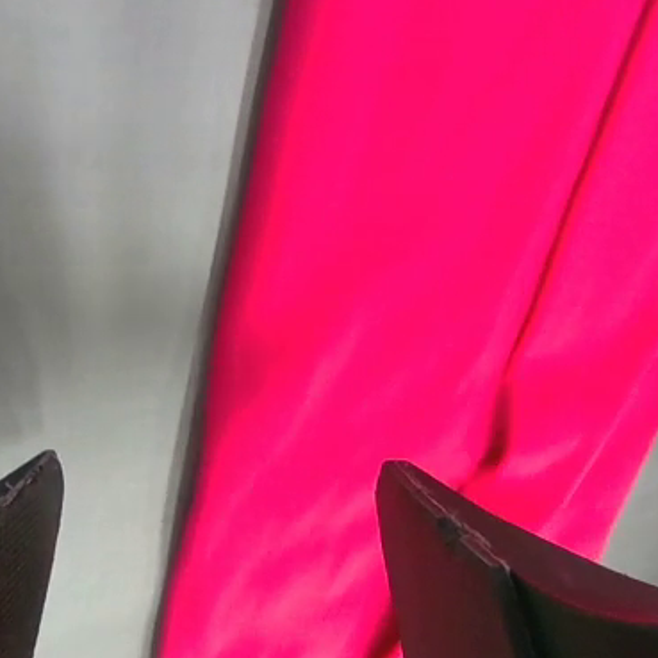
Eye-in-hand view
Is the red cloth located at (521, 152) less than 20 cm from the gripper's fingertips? yep
